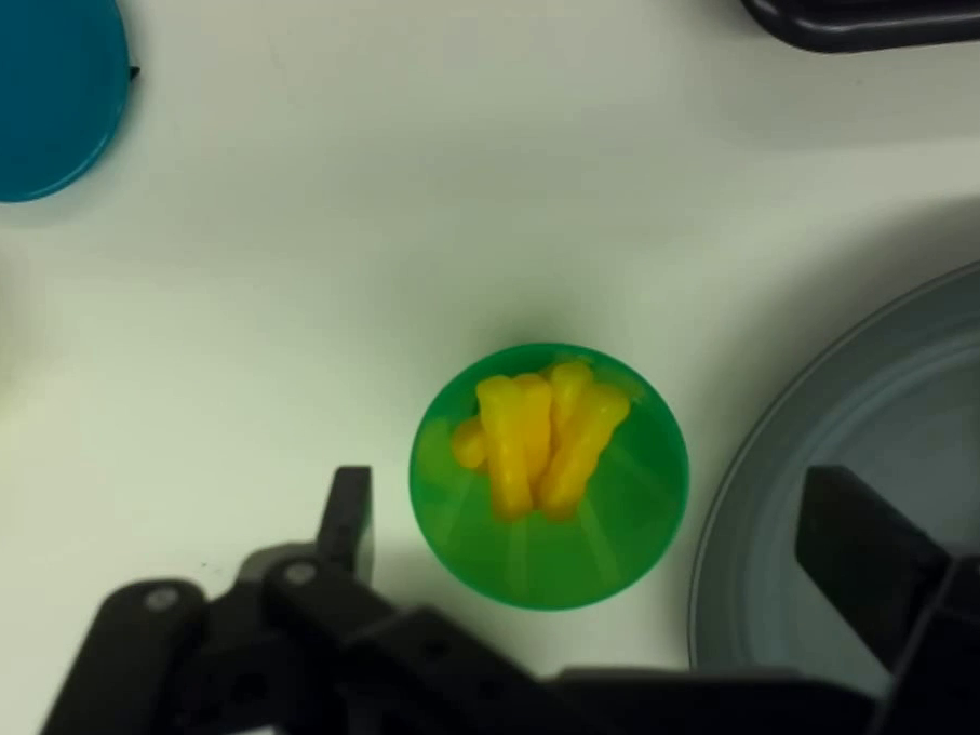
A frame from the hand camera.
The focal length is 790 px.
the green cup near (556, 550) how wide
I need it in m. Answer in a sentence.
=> A grasp on the green cup near (556, 550) requires a jaw opening of about 0.080 meters.
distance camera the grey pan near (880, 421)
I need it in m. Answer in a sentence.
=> Seen from the camera, the grey pan near (880, 421) lies at a depth of 0.277 meters.
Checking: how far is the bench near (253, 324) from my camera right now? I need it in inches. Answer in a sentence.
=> Measured from the camera, the bench near (253, 324) is 11.8 inches away.
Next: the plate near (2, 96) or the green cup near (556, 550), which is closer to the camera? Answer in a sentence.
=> Between the plate near (2, 96) and the green cup near (556, 550), the one more in the foreground is the green cup.
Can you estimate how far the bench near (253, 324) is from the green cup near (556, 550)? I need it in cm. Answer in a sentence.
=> Going straight from the green cup near (556, 550) to the bench near (253, 324) covers 14.2 centimeters.
